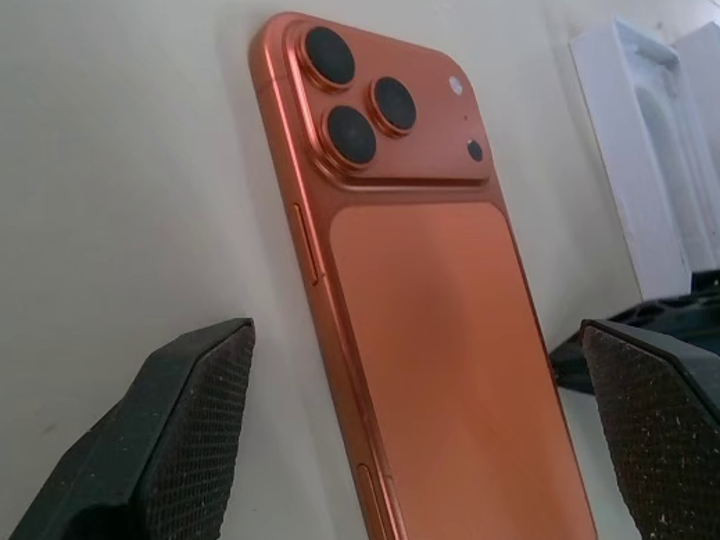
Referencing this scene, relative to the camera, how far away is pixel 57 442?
79 millimetres

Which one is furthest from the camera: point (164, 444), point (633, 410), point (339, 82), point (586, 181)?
point (586, 181)

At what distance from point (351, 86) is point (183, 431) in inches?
3.55

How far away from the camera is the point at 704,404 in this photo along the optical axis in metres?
0.066

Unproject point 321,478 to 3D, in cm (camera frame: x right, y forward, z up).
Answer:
(-0.8, 10.7, -4.1)

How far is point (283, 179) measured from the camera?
0.119 m

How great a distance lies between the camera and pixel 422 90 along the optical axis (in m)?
0.149

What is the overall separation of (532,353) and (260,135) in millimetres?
95

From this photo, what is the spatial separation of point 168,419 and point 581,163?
214mm

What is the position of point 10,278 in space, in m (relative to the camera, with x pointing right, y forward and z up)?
(-0.052, 0.082, -0.001)

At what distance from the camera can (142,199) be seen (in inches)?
3.87

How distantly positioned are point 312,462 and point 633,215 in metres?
0.200

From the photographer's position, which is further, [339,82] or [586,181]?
[586,181]

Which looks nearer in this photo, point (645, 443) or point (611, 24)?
point (645, 443)

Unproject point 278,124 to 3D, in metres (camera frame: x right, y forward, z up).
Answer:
(-0.017, 0.118, 0.031)

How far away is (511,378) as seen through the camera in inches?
5.74

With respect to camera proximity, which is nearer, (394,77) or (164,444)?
(164,444)

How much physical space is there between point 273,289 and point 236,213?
1.7 centimetres

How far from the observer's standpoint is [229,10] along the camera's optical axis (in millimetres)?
123

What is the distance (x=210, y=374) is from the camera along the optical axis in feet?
0.260

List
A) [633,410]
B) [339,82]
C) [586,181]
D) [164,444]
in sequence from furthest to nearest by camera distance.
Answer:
[586,181]
[339,82]
[633,410]
[164,444]

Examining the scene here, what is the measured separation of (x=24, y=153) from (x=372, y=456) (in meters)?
0.082

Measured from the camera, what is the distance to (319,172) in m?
0.119
